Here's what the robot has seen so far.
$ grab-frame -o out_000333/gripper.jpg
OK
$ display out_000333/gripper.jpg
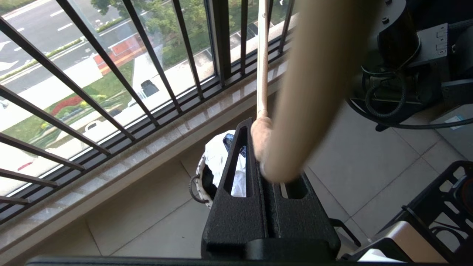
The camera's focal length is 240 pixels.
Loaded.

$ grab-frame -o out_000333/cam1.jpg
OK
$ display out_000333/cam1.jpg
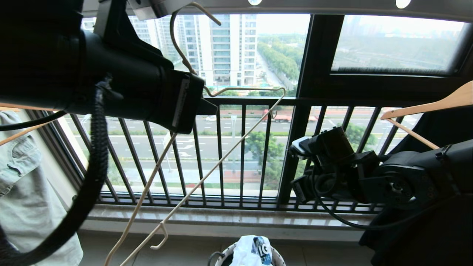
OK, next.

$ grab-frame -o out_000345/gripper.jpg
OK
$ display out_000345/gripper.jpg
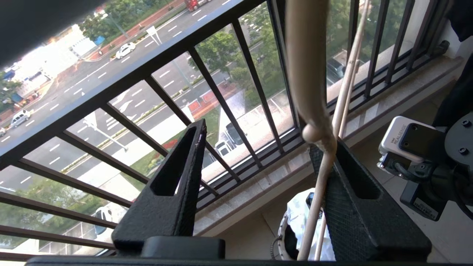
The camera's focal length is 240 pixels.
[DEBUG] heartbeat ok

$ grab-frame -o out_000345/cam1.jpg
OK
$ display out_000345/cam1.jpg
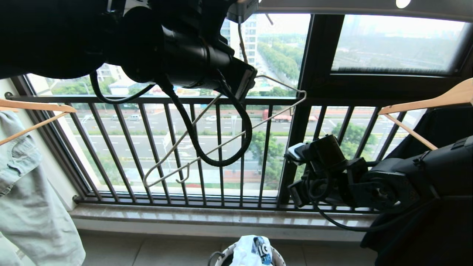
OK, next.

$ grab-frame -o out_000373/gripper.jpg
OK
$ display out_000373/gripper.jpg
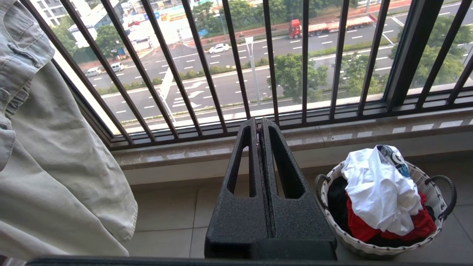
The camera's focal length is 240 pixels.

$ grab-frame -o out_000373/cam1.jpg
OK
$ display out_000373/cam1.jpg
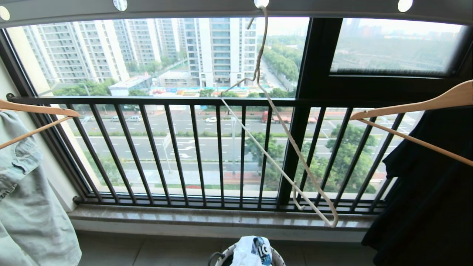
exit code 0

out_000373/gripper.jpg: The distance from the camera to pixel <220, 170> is 1.31 metres.
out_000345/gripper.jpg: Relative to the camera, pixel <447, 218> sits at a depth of 1.22 metres.
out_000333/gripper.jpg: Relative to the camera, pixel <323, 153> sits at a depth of 1.49 metres.
